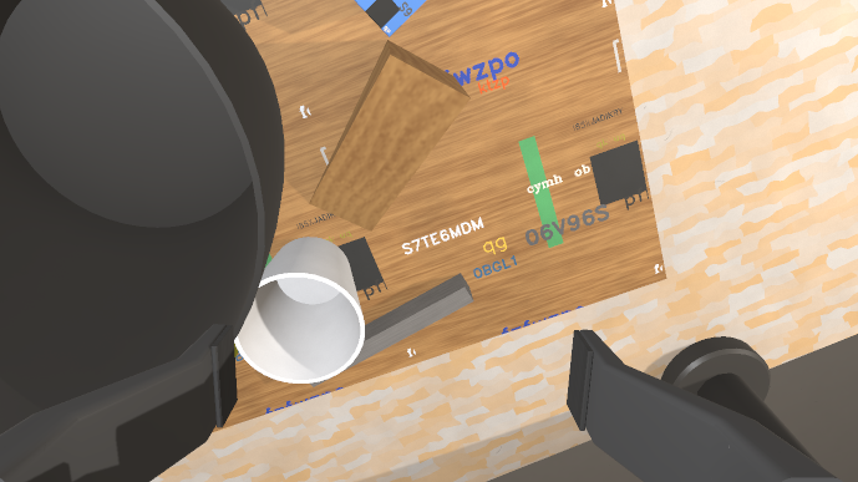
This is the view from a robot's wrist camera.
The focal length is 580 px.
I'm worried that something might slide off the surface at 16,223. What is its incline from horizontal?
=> approx. 77 deg
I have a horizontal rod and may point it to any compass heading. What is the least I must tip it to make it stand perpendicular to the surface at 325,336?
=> approx. 9 deg
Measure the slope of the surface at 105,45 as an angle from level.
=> approx. 0 deg
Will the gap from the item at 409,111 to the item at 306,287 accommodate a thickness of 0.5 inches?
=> yes
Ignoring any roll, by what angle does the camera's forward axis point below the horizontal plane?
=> approx. 65 deg
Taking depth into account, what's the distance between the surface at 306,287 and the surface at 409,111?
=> approx. 6.7 inches
